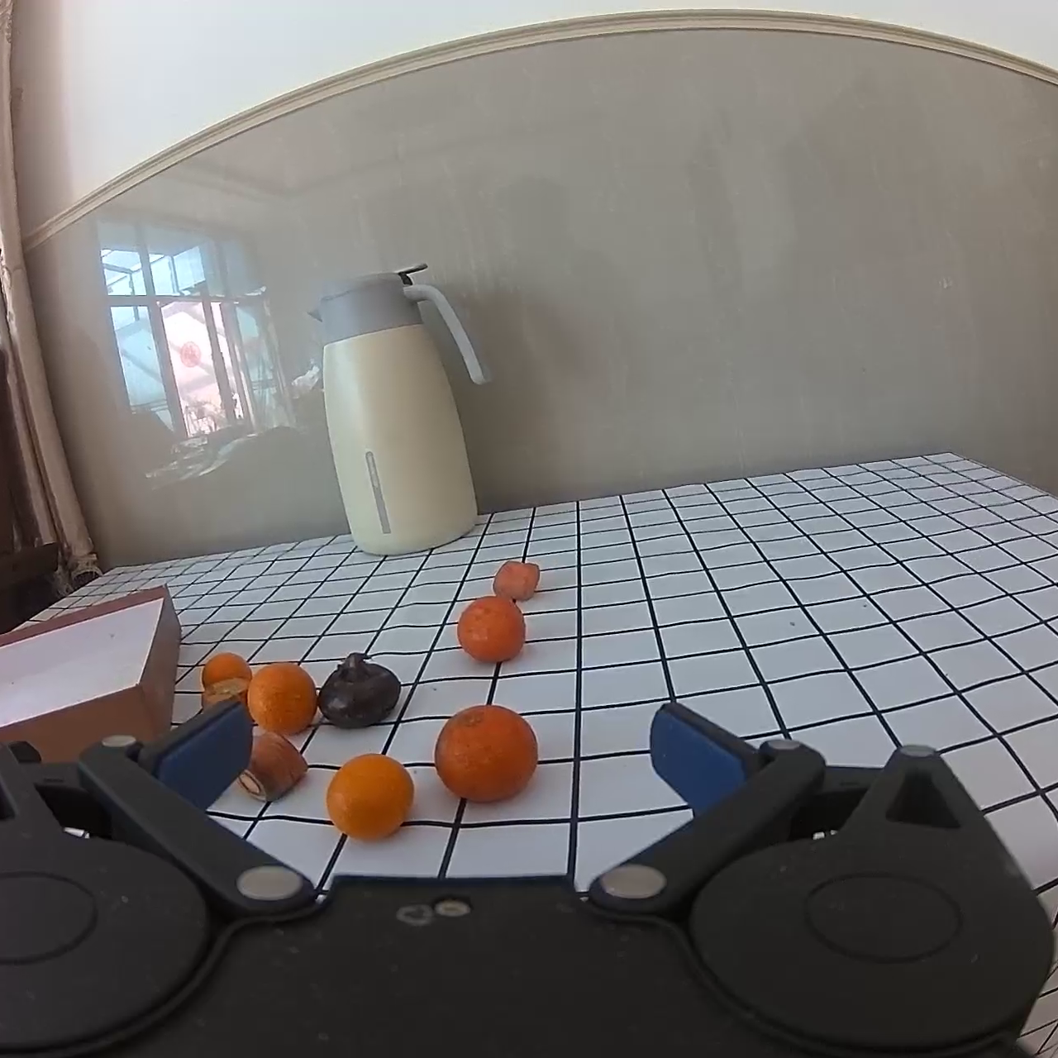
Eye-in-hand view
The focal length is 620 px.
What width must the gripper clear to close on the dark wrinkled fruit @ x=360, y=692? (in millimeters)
38
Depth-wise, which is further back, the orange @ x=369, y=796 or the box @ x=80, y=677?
box
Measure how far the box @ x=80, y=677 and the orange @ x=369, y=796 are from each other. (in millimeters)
347
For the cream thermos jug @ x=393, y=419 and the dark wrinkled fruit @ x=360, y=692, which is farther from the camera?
cream thermos jug
